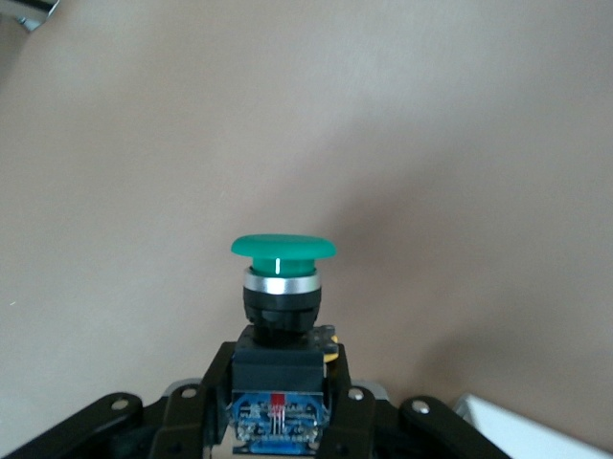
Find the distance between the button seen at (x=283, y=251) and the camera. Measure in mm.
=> It's roughly 130 millimetres from the lens.
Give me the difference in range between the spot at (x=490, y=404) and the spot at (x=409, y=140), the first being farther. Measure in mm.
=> Around 61 millimetres, I think.
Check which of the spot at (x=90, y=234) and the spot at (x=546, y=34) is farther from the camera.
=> The spot at (x=90, y=234), by depth.
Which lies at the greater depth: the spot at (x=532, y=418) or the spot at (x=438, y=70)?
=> It would be the spot at (x=532, y=418).
